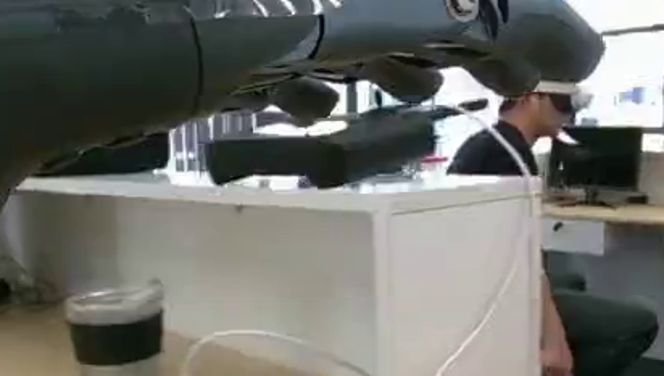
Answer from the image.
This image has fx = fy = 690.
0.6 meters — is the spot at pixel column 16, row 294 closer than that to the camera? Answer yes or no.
No.
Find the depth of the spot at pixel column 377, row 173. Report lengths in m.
0.560 meters.
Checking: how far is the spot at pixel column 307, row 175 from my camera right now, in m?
0.554 meters.
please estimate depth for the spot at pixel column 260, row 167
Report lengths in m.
0.592 meters.
